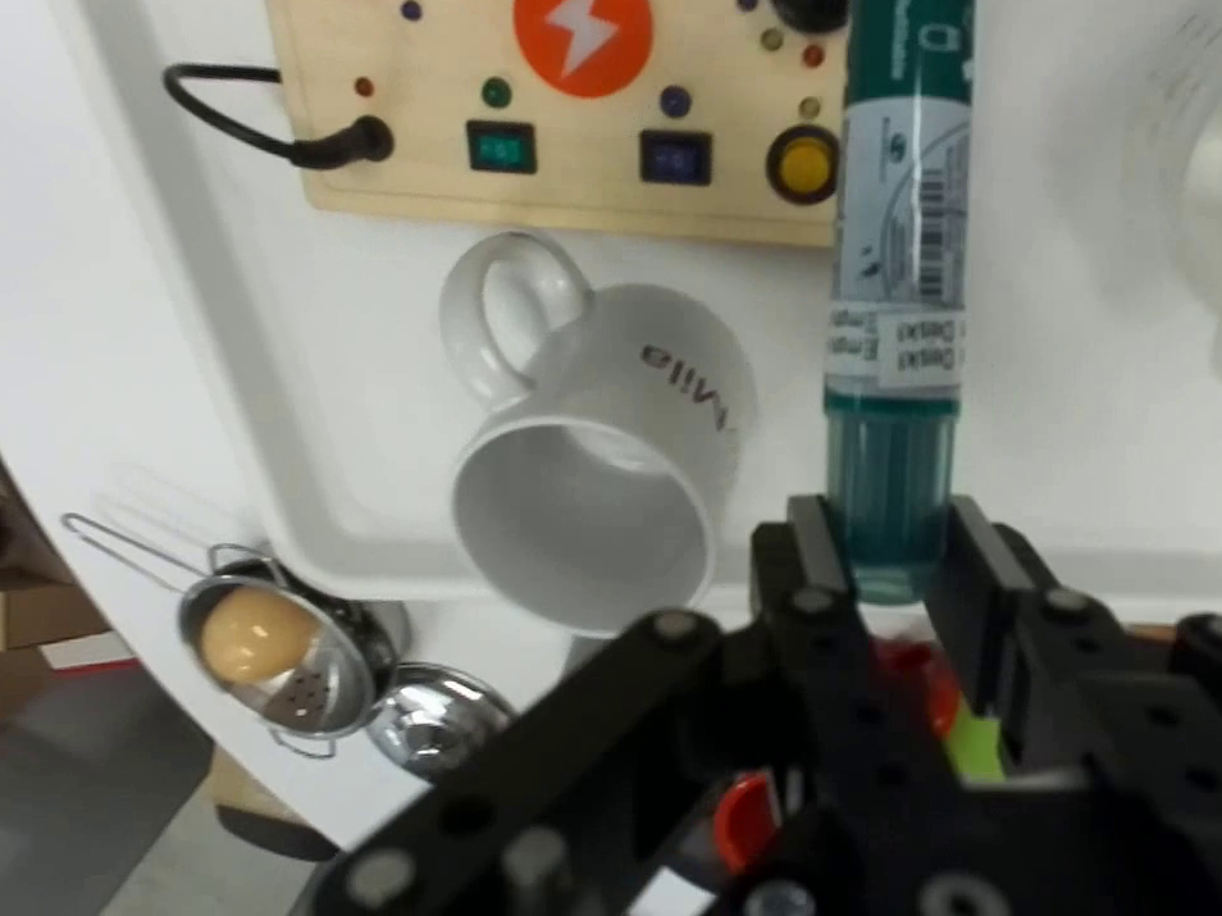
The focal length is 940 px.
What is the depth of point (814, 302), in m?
0.327
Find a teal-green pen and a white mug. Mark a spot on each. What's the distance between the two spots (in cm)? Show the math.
Teal-green pen: at (903, 237), depth ≈ 14.9 cm
White mug: at (666, 367), depth ≈ 29.7 cm
Offset across the image ≈ 4.4 cm
Depth offset = 29.7 − 14.9 = 14.8 cm
Distance = √(offset across the image² + depth offset²) = √(4.4² + 14.8²) = 15.4 cm
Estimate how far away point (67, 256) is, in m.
0.378
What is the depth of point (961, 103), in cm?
14.9
